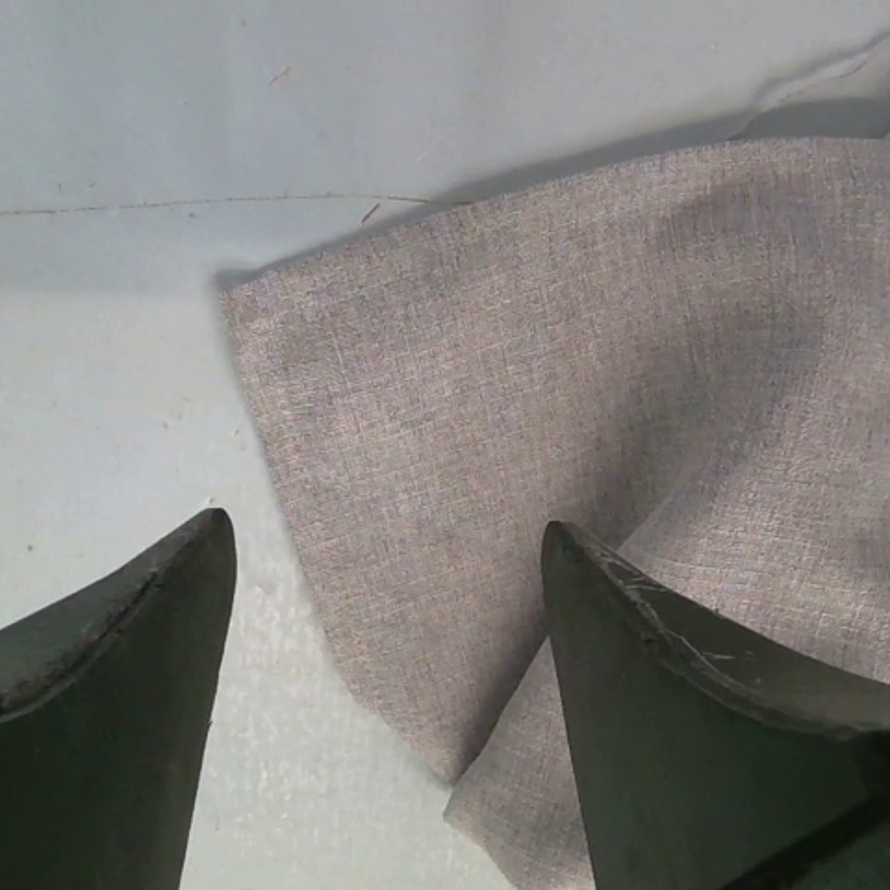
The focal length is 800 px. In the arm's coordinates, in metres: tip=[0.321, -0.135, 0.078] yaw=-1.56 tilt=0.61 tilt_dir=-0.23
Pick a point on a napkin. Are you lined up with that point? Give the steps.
Napkin: pixel (750, 408)
Going straight down, the gripper lands at: (339, 440)
Error right in the picture ≈ 0.105 m
Error up in the picture ≈ 0.010 m
Picture right, in the arm's axes = (cos(yaw), sin(yaw)) = (cos(-1.56), sin(-1.56)) = (0.011, -1.000)
Picture up, in the arm's axes = (-sin(yaw), cos(yaw)) = (1.000, 0.011)
Move = error right × picture right + error up × picture up = 0.105 × (0.011, -1.000) + 0.010 × (1.000, 0.011) = (0.011, -0.105) m
New position = tip + move = (0.321, -0.135) + (0.011, -0.105) = (0.332, -0.240) m
Length of the move = √(0.011² + (-0.105)²) = 0.106 m
Lined up (within 0.02 m)? 0.106 ≥ 0.02, so no
